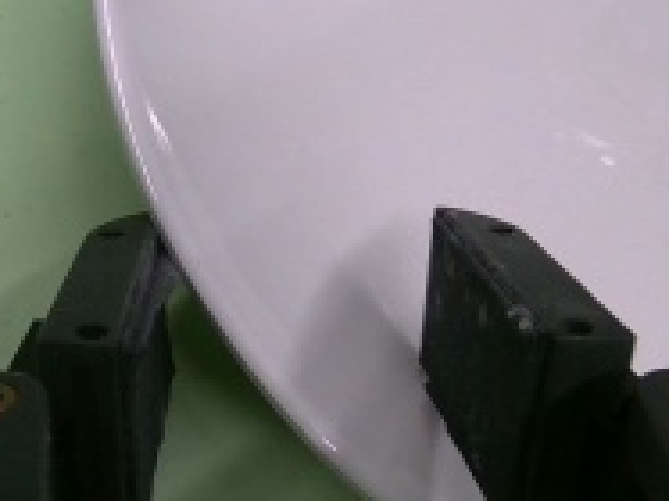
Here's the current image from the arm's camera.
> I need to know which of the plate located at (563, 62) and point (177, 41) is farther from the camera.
the plate located at (563, 62)
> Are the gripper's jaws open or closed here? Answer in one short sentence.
The gripper's jaws are open.
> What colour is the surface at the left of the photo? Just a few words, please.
Light green
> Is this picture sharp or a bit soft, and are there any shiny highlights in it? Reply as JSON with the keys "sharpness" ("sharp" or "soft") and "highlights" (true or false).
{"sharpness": "soft", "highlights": true}
